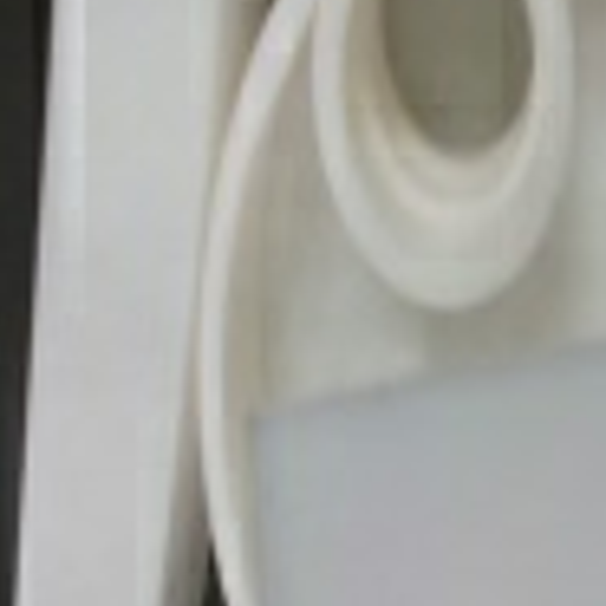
At what distance from the camera does pixel <576, 42> appear (millimetres)? Roughly is fine.
154
In terms of depth, which comes first from the camera: pixel <531, 185> or pixel <368, 602>?
pixel <368, 602>
Would pixel <589, 309> be more than 300 mm from the camera in this shot?
no
From where this photo was taken, how far away is pixel <153, 289> (millimetres)? Roughly is fine.
159
Along the viewing direction, how far away is pixel <452, 192> (millimetres)? Roughly is fine.
160
